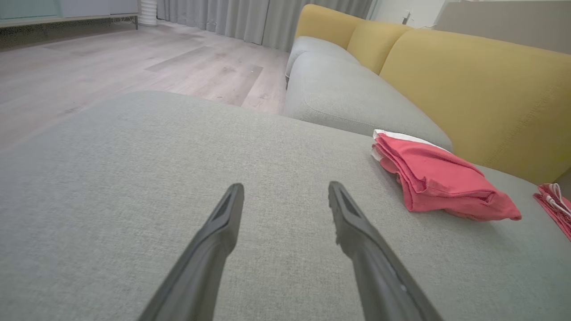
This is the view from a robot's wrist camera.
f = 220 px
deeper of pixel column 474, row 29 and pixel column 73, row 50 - pixel column 73, row 50
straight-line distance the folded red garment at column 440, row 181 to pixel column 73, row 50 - 226 cm
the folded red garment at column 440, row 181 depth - 27 cm
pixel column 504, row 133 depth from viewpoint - 63 cm
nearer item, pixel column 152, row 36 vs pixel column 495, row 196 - pixel column 495, row 196
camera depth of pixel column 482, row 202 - 26 cm
